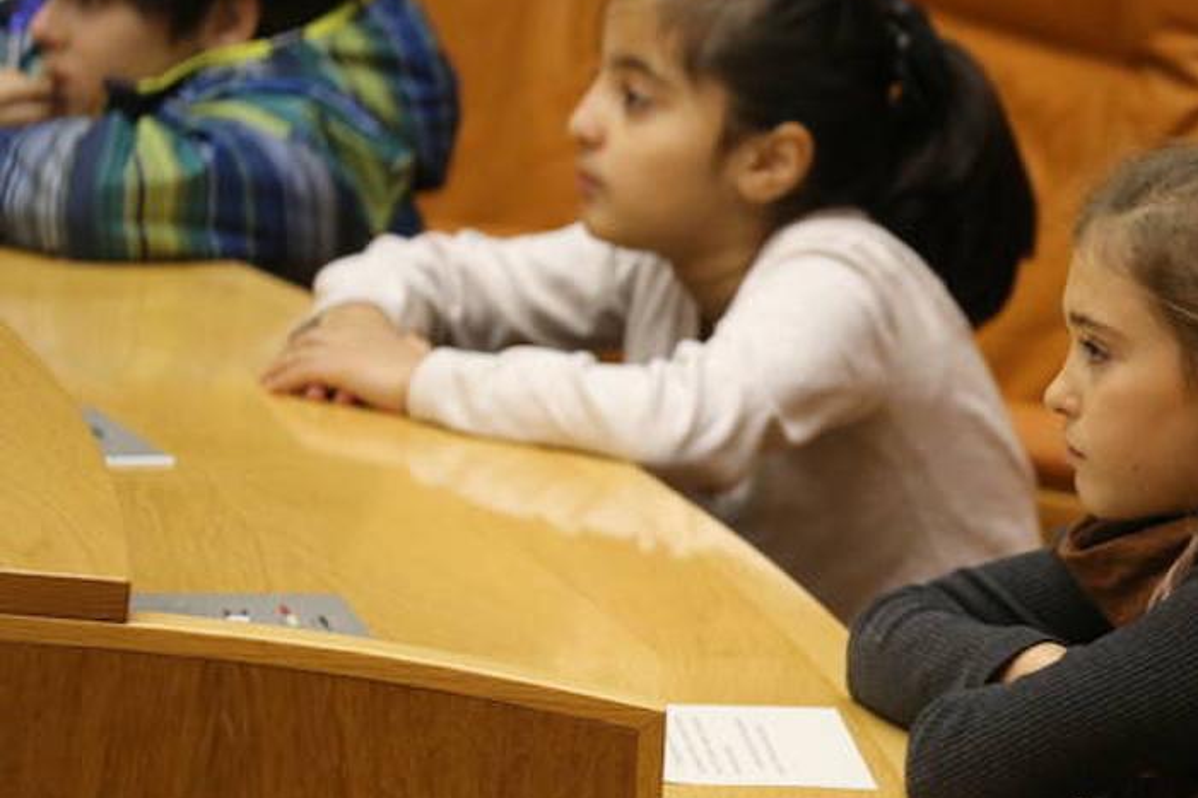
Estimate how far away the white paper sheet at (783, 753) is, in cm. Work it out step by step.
Endpoints: (664, 744), (860, 749)
True span: about 11.6 cm
Span in the image = sqrt((860 - 664)^2 + (749 - 744)^2) = 196 px
Focal length: about 15270 px
Distance = focal length * true span / span in the image = 15270 * 11.6 / 196 = 903.7 cm
